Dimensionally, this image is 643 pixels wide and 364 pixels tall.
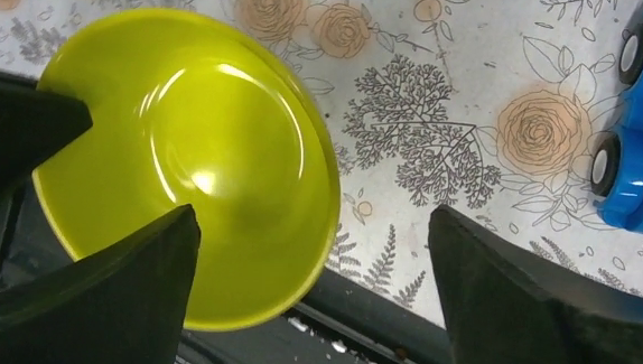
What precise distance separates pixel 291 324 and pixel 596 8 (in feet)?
0.706

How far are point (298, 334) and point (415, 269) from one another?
7.5 cm

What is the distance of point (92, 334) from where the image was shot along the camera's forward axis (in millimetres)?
82

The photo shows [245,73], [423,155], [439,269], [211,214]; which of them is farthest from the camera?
[423,155]

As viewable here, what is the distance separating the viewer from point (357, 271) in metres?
0.257

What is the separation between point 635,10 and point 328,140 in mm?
159

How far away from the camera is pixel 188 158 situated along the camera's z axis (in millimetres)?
201

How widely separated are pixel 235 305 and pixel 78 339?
0.343 feet

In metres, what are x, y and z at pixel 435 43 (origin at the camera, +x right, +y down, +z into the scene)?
(0.054, -0.066, 0.228)

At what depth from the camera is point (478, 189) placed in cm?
23.4

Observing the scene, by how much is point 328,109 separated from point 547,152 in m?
0.106

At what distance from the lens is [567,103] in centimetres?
21.8

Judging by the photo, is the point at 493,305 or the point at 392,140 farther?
the point at 392,140

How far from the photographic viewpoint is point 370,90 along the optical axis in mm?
239

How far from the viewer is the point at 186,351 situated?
29.1cm

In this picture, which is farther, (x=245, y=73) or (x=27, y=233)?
(x=27, y=233)

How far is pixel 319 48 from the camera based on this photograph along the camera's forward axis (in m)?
0.242

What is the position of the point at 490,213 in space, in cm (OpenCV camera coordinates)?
(8.1, 1.5, 23.4)

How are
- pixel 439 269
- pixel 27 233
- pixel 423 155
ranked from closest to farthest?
pixel 439 269, pixel 423 155, pixel 27 233

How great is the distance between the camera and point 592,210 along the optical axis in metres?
0.222

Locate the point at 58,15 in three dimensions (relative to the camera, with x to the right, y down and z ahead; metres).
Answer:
(-0.156, -0.099, 0.279)

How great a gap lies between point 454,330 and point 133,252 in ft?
0.266
